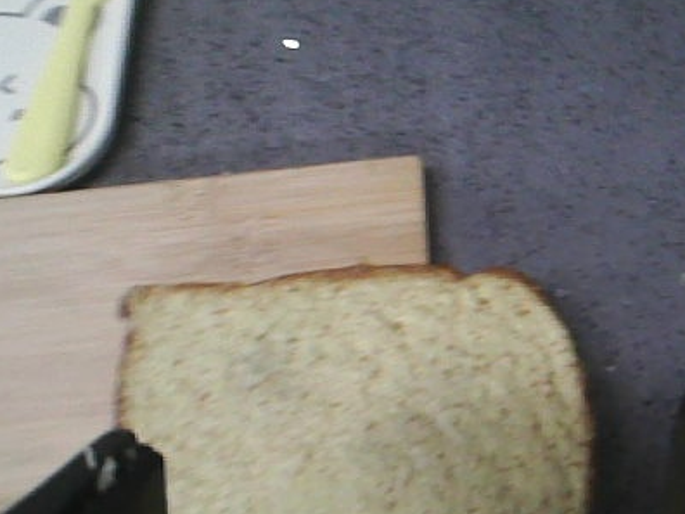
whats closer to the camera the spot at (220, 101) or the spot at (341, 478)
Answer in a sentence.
Between the spot at (220, 101) and the spot at (341, 478), the one closer to the camera is the spot at (341, 478).
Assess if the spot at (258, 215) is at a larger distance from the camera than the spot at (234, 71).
No
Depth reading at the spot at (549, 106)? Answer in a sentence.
The camera is separated from the spot at (549, 106) by 336 millimetres.
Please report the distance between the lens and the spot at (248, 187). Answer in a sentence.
The camera is separated from the spot at (248, 187) by 316 millimetres.
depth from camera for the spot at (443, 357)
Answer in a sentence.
In camera coordinates, the spot at (443, 357) has a depth of 264 millimetres.
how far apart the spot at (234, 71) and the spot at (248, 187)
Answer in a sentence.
In the real scene, the spot at (234, 71) and the spot at (248, 187) are separated by 71 millimetres, point to point.
